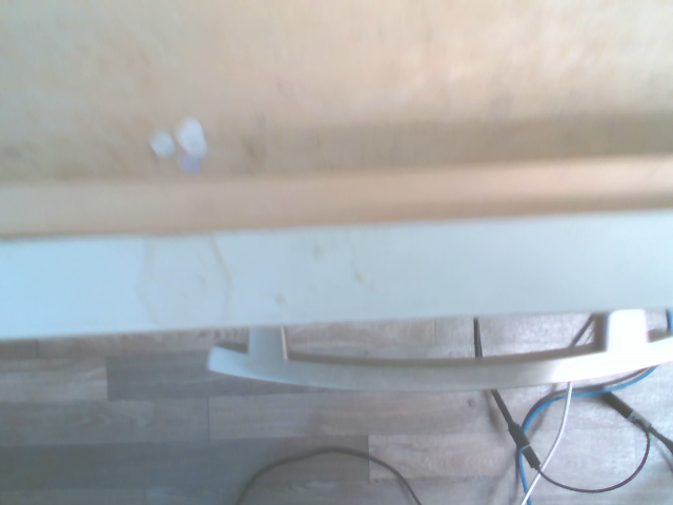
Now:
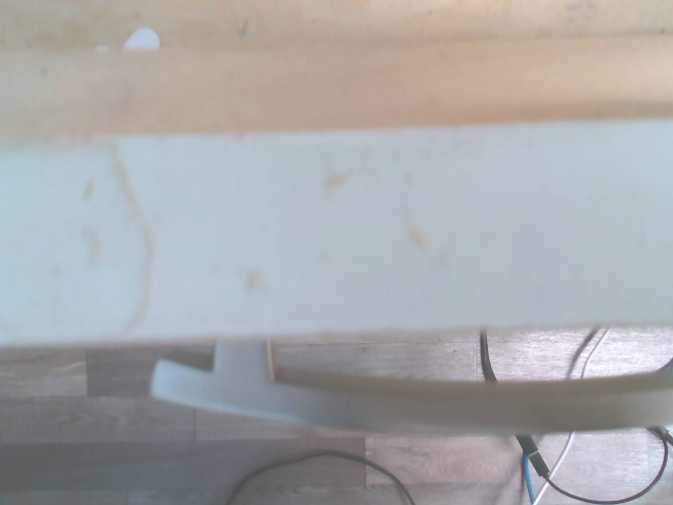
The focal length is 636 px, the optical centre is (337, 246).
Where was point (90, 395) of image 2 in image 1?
[111, 398]
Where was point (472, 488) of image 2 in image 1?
[470, 481]
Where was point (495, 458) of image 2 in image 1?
[491, 452]
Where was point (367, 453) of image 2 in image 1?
[370, 450]
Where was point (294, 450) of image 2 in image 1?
[302, 448]
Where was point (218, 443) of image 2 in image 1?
[230, 442]
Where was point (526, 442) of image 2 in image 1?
[518, 436]
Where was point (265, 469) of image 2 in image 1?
[275, 466]
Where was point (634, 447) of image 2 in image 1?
[622, 441]
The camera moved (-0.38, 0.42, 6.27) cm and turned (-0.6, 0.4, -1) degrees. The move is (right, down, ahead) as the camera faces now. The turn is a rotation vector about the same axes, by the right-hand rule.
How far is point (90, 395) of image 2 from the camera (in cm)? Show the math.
Same point in image 1: (111, 398)
Lens distortion: small
With the camera's turn undone = (111, 398) rotated by (0.6, -0.4, 1) degrees = (104, 387)
Parallax in x = 104 - 90 = 14 px
Pixels from centre = 104 - 337 = -233 px
Depth = (focal length × move right - pixels from centre × move ahead) / parallax = (636 × (-0.38) - (-233) × 6.27) / 14 = (-241.68 - (-1460.91)) / 14 = 1219.23 / 14 = 87.1 cm
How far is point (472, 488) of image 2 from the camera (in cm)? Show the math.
Same point in image 1: (470, 481)
Lens distortion: small
With the camera's turn undone = (470, 481) rotated by (0.6, -0.4, 1) degrees = (461, 475)
Parallax in y = 475 - 488 = -13 px
Pixels from centre = 475 - 246 = 229 px
Depth = (focal length × move down - pixels from centre × move ahead) / parallax = (636 × 0.42 - 229 × 6.27) / (-13) = (267.12 - 1435.83) / (-13) = -1168.71 / (-13) = 89.9 cm
